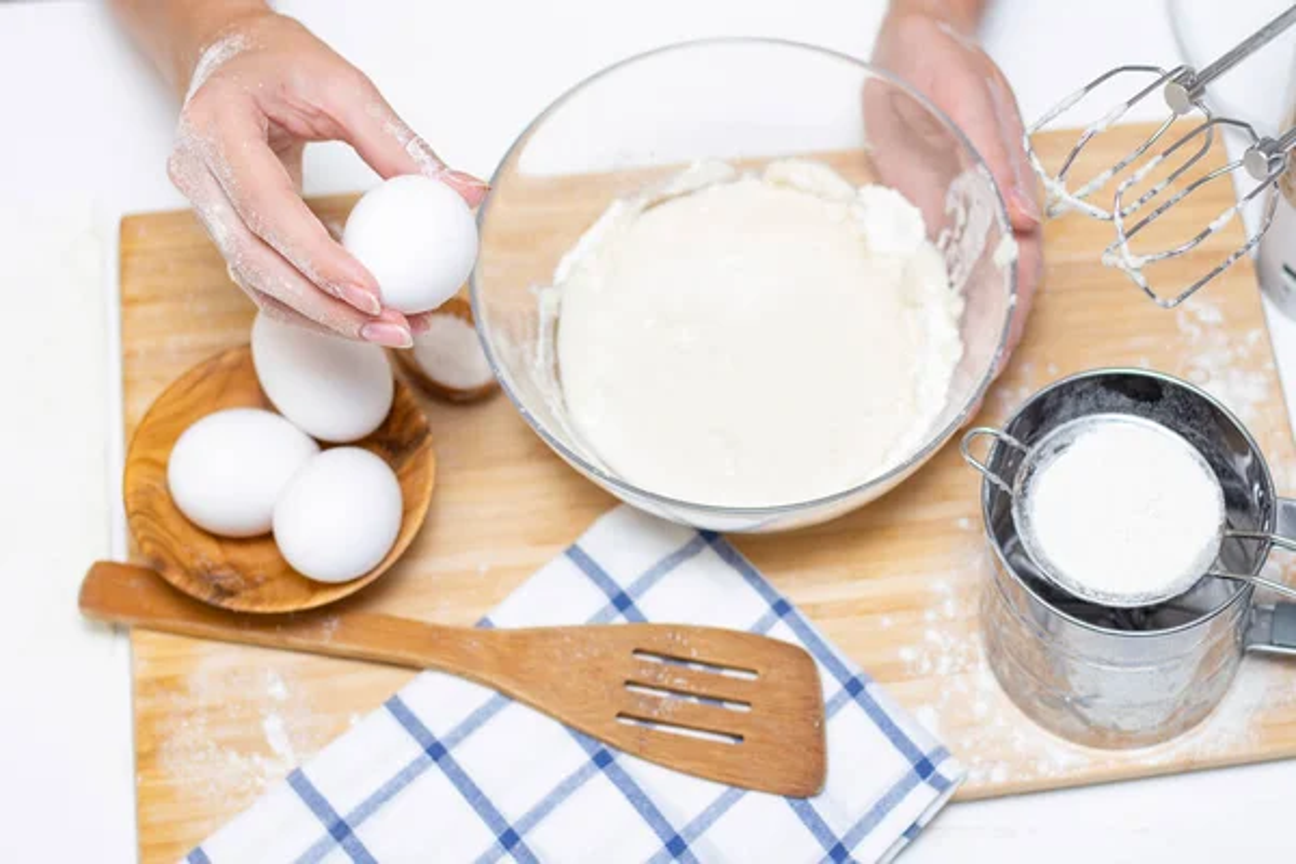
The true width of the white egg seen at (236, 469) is 5.0 cm.
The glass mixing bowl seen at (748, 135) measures 21.7 cm across.
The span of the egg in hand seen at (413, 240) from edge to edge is 4.2 cm.
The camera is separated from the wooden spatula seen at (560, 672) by 87.7 cm.
